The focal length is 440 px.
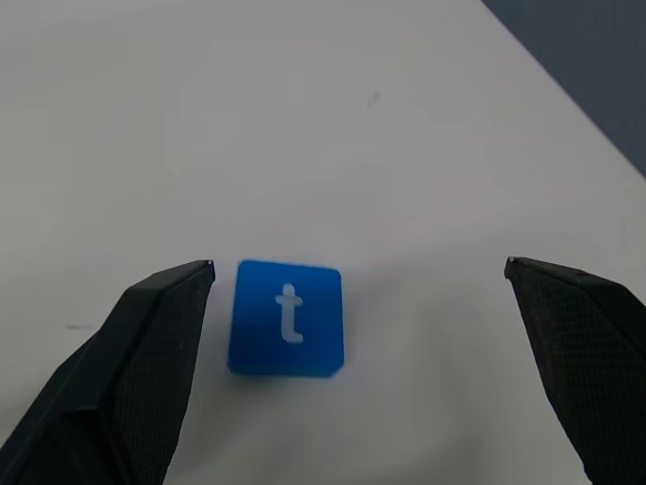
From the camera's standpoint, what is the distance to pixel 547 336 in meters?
0.087

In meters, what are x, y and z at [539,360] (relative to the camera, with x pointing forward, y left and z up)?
(0.090, -0.045, -0.024)

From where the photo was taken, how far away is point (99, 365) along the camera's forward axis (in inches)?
2.41

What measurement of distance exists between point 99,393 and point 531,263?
8.6 centimetres

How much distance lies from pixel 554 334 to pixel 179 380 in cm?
7.2

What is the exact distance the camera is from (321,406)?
0.122m

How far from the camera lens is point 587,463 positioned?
0.248 feet

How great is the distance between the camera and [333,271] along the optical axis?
13.2 cm

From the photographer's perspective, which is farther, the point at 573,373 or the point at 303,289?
the point at 303,289

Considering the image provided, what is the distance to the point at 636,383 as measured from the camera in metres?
0.065

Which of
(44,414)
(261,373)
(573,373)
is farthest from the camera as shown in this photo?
(261,373)

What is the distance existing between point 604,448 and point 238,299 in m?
0.087

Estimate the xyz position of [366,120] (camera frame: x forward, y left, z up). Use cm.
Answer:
(19.4, -2.0, 5.4)

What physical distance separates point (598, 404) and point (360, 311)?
75 millimetres

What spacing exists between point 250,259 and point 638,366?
0.105 meters

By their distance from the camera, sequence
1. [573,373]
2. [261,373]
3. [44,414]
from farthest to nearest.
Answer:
[261,373] → [573,373] → [44,414]

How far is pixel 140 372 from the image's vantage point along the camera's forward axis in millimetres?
65

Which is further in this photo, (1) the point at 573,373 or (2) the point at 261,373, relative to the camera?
(2) the point at 261,373

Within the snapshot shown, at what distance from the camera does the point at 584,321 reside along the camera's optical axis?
7.6 centimetres

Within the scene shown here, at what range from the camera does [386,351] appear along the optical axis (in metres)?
0.134

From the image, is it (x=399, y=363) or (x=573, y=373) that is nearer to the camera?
(x=573, y=373)

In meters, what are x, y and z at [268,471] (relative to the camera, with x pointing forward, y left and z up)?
(0.104, 0.013, -0.054)
